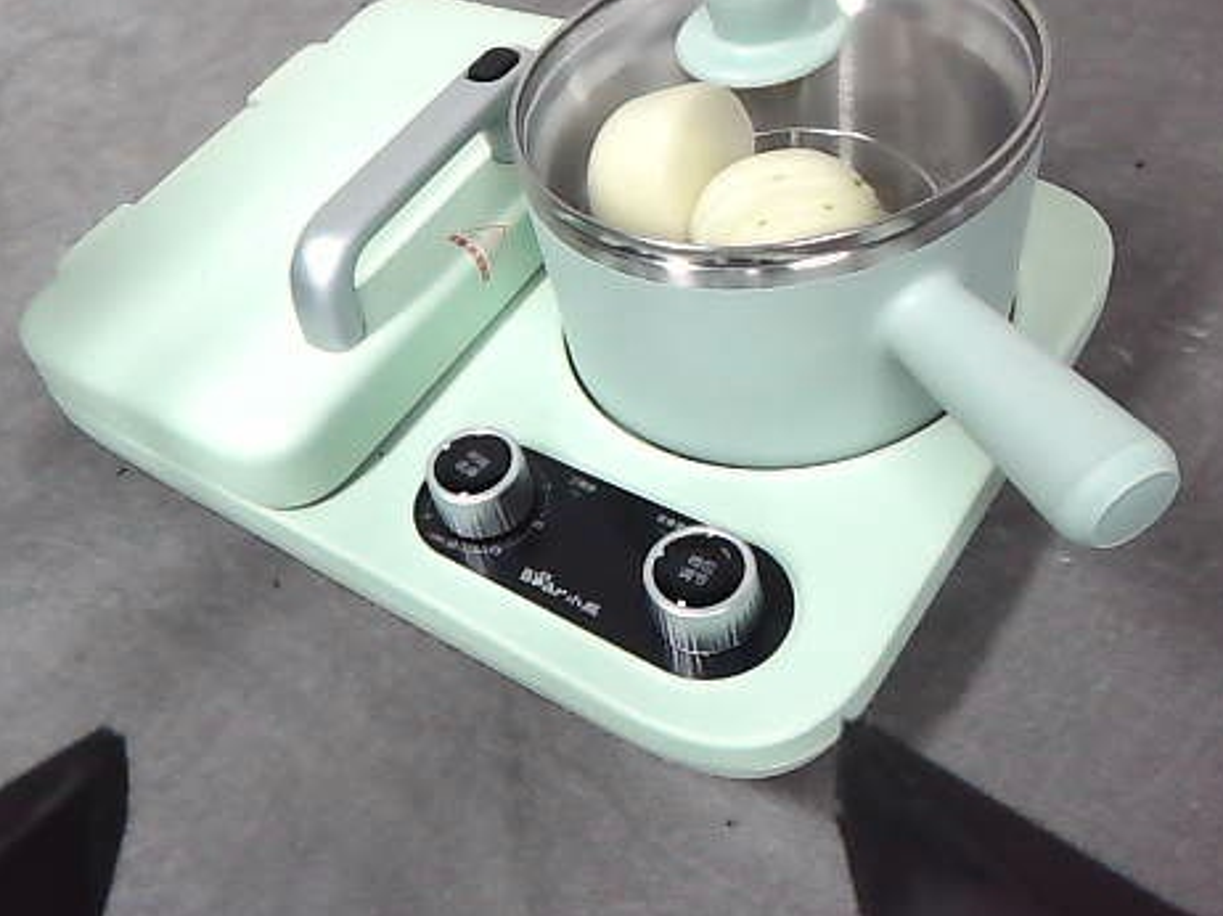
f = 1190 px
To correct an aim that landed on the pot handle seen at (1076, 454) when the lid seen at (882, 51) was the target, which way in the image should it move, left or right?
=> Left
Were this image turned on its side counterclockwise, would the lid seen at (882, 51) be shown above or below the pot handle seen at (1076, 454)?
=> Below
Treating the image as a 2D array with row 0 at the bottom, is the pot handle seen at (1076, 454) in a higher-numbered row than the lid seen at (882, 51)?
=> No
